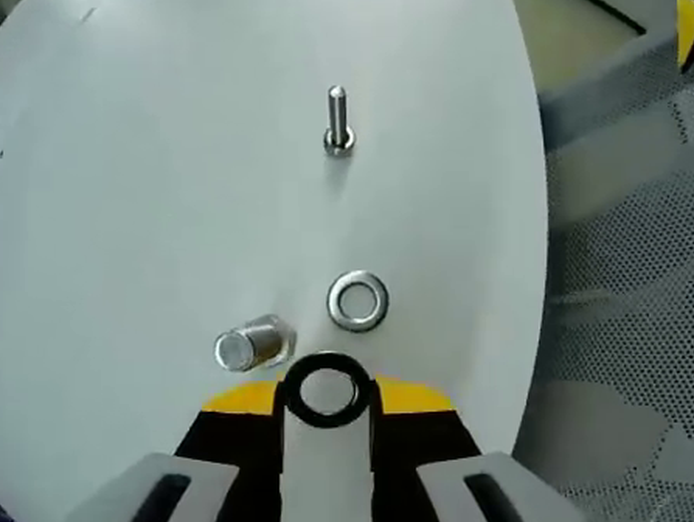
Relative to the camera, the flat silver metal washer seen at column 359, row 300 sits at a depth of 205 millimetres.
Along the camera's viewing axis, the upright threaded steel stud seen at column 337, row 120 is 179 millimetres out.
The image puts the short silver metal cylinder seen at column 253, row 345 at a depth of 135 millimetres.
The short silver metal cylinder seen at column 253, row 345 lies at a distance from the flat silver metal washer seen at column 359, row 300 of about 85 millimetres.
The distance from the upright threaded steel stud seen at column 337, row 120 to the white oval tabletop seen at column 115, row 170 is 194 millimetres.
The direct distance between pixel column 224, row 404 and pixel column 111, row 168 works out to 242 millimetres.
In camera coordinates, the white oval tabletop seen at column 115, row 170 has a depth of 219 millimetres.
